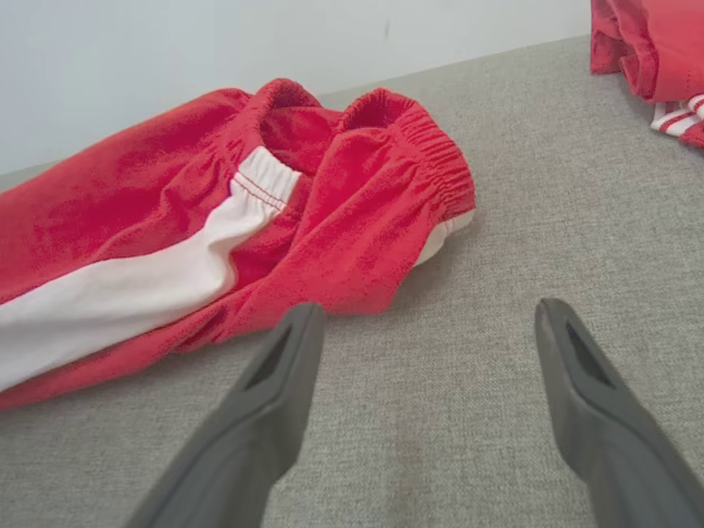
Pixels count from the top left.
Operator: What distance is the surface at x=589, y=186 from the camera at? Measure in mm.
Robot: Estimated at 211mm.
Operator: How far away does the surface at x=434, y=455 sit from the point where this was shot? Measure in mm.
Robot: 150mm.
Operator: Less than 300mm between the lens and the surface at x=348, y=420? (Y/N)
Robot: Y
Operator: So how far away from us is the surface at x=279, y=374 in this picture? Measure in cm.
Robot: The camera is 9.3cm from the surface at x=279, y=374.
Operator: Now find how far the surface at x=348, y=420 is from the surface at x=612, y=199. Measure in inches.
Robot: Estimated: 5.3in.
